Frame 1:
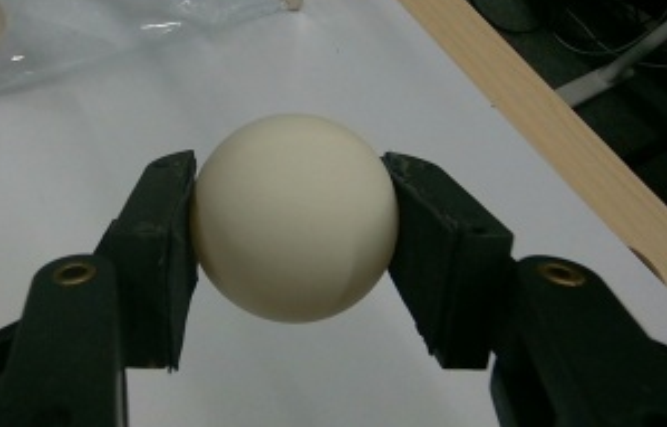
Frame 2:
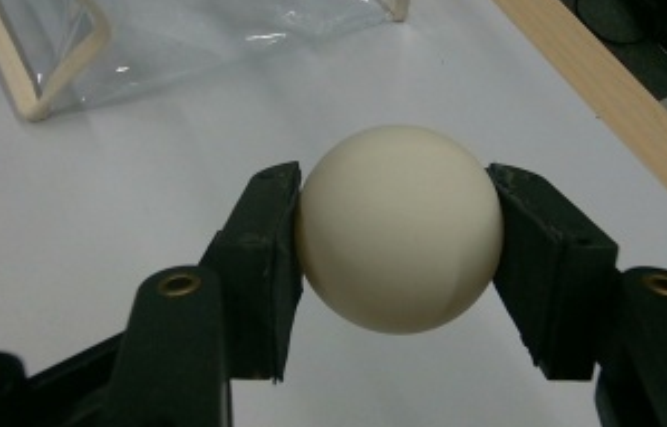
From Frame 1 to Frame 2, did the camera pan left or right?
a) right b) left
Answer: b
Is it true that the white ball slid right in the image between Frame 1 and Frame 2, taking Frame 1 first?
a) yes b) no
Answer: a
